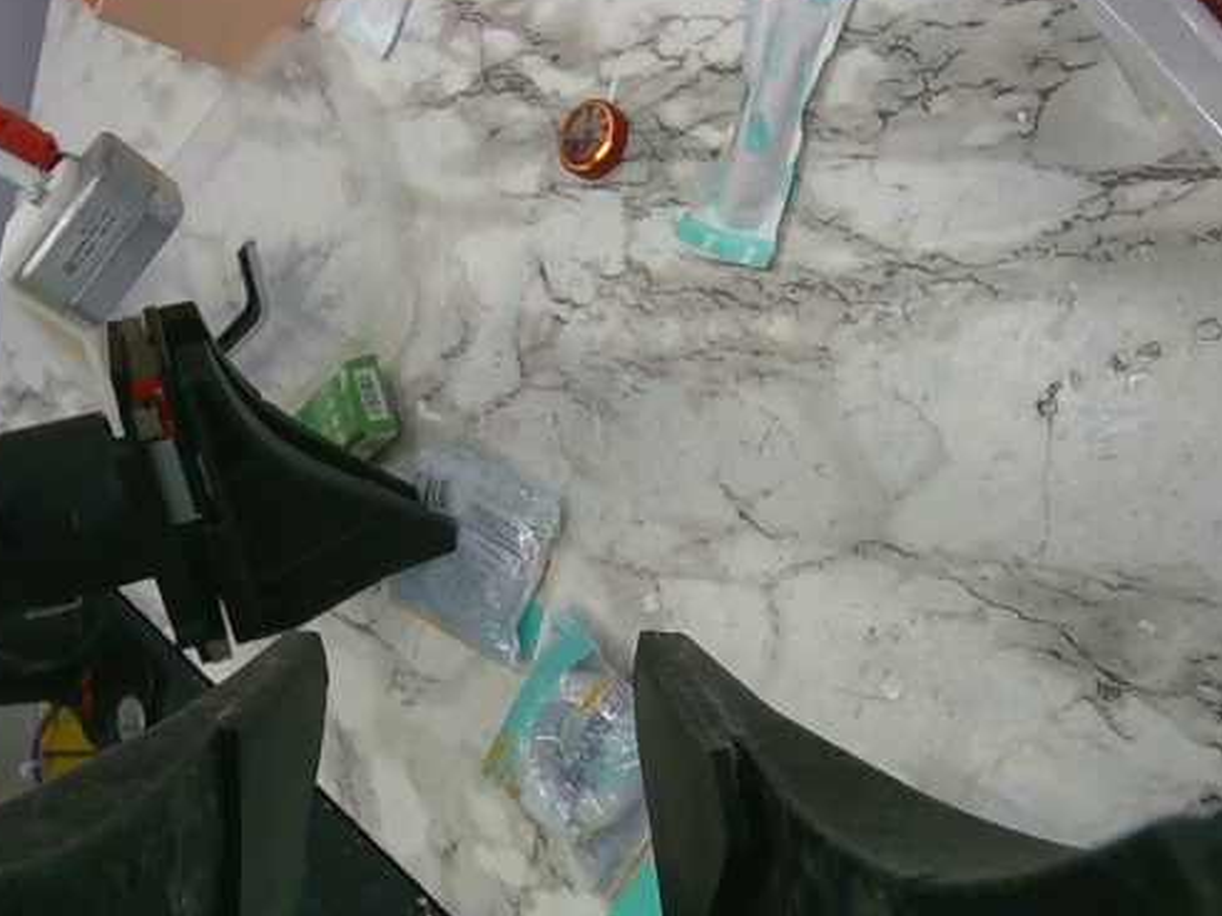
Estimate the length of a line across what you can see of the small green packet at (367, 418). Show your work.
Physical size ≈ 3.7 cm
Edges: (329, 380), (390, 441)
Apparent size = sqrt((390 - 329)^2 + (441 - 380)^2) = 86 px
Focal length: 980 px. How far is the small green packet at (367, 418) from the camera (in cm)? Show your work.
Distance = focal length * physical size / apparent size = 980 * 3.7 / 86 = 42.2 cm
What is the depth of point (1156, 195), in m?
0.228
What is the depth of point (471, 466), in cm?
37.7
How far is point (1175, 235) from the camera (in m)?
0.225
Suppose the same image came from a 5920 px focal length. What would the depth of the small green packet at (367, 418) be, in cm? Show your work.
Distance = focal length * physical size / apparent size = 5920 * 3.7 / 86 = 254.7 cm
